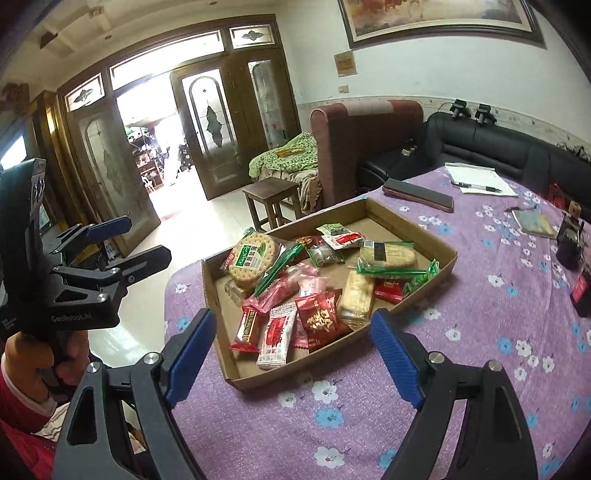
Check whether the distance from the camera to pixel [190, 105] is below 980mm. nope
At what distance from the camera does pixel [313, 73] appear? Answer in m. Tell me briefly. Pixel [313, 73] lies at roughly 2.321m from the camera.
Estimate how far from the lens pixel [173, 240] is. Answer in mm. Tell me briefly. From the viewpoint of this photo, pixel [173, 240] is 2199mm away.
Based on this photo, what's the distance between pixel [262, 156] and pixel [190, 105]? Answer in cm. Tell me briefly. Going straight from pixel [262, 156] to pixel [190, 105] covers 126.8cm.
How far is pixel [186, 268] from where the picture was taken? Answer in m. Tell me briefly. In camera coordinates, pixel [186, 268] has a depth of 0.373m.
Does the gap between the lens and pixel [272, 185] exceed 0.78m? yep
